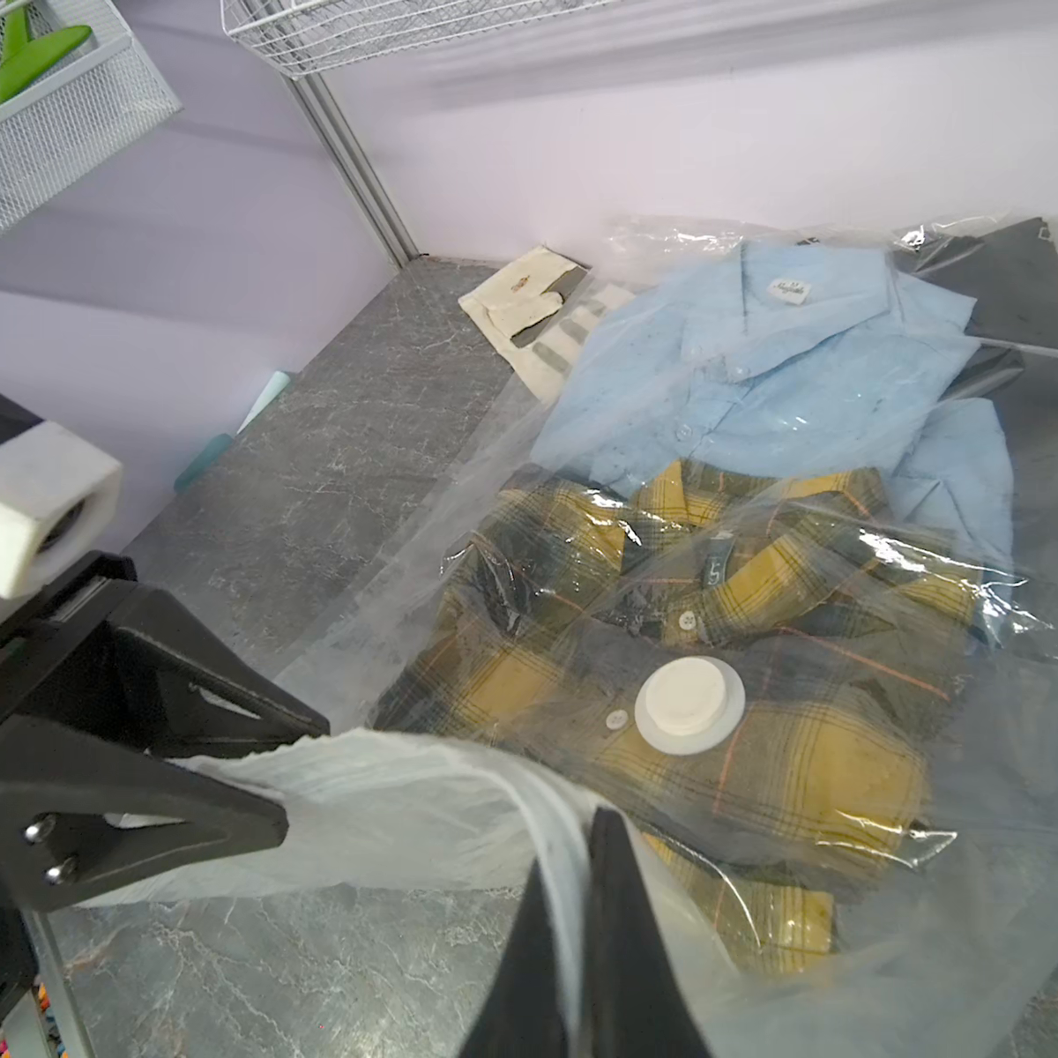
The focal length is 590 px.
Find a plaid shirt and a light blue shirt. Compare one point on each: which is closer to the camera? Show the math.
Plaid shirt: pixel (767, 575), depth ~ 34.0 cm
Light blue shirt: pixel (778, 365), depth ~ 41.4 cm
Comparison: 34.0 < 41.4
Closer to the camera: plaid shirt
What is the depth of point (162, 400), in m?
0.76
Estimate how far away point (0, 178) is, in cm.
51.0
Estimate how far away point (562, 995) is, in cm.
6.2
